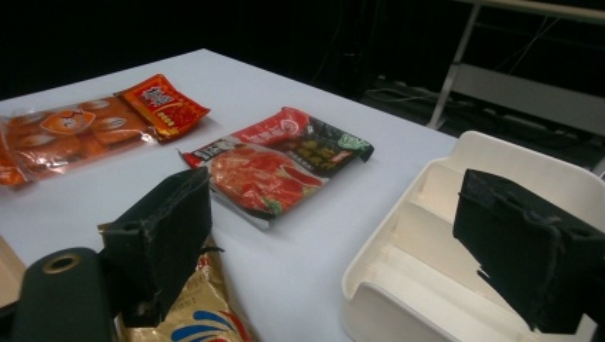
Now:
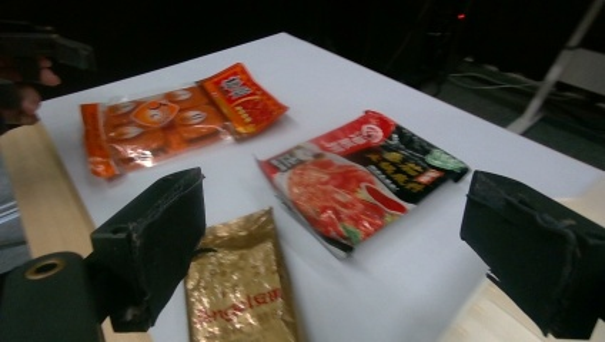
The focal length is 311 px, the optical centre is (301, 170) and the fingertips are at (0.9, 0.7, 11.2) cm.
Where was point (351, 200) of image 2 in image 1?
[271, 177]
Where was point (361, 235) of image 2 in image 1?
[281, 206]
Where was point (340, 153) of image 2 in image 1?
[260, 143]
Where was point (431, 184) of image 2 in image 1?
[342, 162]
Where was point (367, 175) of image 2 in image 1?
[285, 159]
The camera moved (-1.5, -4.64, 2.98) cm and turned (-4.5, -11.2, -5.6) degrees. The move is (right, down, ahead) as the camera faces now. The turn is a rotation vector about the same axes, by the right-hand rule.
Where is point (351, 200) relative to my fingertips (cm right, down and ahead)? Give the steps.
Same point in image 1: (271, 177)
Lens distortion: small
Corrected for the turn = (271, 177) rotated by (4.5, 11.2, 5.6) degrees = (333, 153)
Shift in y = 153 − 200 = -47 px
Pixels from centre = 153 − 170 = -17 px
Depth = (focal length × move down − pixels from centre × move ahead) ÷ shift = (311 × (-4.64) − (-17) × 2.98) ÷ (-47) = (-1443.04 − (-50.66)) ÷ (-47) = -1392.38 ÷ (-47) = 29.6 cm
Right of the camera = (x − centre x) × depth ÷ focal length = (351 − 301) × 29.6 ÷ 311 = 4.8 cm
Down from the camera = (y − centre y) × depth ÷ focal length = (200 − 170) × 29.6 ÷ 311 = 2.9 cm
From the fingertips = (right, down, depth) − fingertips = (4.8, 2.9, 29.6) − (0.9, 0.7, 11.2) = (3.9, 2.2, 18.4) cm
Would the fingertips close on that exact spot? no
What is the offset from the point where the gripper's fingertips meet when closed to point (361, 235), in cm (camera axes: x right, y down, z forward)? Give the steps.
Same point in image 1: (281, 206)
Lens distortion: small
Corrected for the turn = (281, 206) rotated by (4.5, 11.2, 5.6) degrees = (340, 182)
Shift in y = 182 − 235 = -53 px
Pixels from centre = 182 − 170 = 12 px
Depth = (focal length × move down − pixels from centre × move ahead) ÷ shift = (311 × (-4.64) − 12 × 2.98) ÷ (-53) = (-1443.04 − 35.76) ÷ (-53) = -1478.8 ÷ (-53) = 27.9 cm
Right of the camera = (x − centre x) × depth ÷ focal length = (361 − 301) × 27.9 ÷ 311 = 5.4 cm
Down from the camera = (y − centre y) × depth ÷ focal length = (235 − 170) × 27.9 ÷ 311 = 5.8 cm
From the fingertips = (right, down, depth) − fingertips = (5.4, 5.8, 27.9) − (0.9, 0.7, 11.2) = (4.5, 5.1, 16.7) cm
Would the fingertips close on that exact spot? no
